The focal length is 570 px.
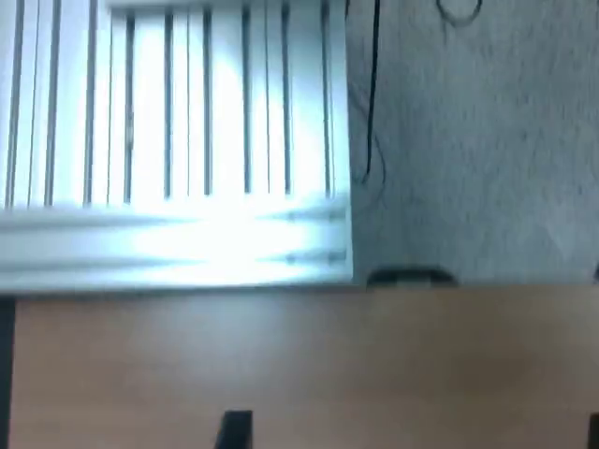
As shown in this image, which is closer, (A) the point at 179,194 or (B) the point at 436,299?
(A) the point at 179,194

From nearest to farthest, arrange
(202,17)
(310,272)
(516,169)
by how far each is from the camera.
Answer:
(310,272)
(202,17)
(516,169)

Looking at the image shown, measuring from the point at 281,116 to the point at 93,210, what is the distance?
0.511 ft

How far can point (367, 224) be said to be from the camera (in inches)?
47.79

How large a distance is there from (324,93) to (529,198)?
2.914 feet

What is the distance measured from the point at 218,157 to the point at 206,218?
0.048 m

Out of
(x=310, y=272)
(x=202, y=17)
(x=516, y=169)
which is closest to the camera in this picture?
(x=310, y=272)

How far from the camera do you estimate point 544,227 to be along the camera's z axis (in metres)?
1.185

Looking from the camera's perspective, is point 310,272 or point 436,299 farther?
point 436,299

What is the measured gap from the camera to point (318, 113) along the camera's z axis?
1.414 ft

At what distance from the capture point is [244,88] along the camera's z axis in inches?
17.33

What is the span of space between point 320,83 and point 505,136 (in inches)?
35.25

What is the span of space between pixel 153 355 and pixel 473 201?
892 mm

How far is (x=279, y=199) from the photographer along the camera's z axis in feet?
1.357

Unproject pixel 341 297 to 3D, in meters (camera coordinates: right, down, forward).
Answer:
(0.035, 0.059, 0.468)

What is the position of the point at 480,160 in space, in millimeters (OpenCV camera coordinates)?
(384, -139, 1215)

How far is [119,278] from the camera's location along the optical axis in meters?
0.424

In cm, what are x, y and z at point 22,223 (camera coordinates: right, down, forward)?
(-20.4, -0.2, 42.8)

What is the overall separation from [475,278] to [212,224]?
2.880ft

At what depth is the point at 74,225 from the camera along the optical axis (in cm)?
42.7

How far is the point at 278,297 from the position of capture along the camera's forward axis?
471mm

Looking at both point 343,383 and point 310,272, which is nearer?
point 310,272

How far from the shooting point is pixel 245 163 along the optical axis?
16.95 inches
